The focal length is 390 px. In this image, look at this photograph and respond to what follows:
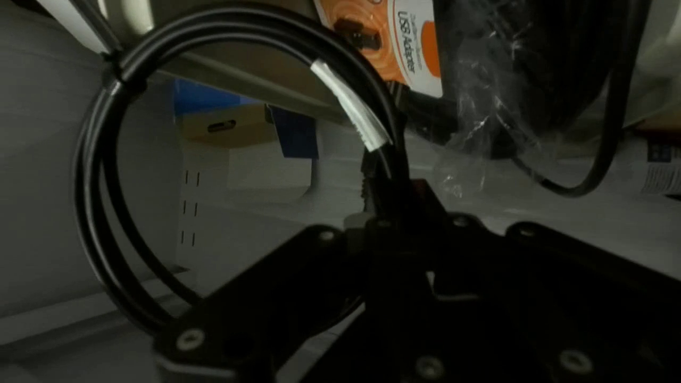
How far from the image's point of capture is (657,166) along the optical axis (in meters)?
0.25

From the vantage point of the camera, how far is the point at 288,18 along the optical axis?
14.3cm

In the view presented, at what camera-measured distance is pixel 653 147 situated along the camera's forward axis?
0.827 feet

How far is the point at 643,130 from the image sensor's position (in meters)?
0.26

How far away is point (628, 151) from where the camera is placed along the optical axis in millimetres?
259
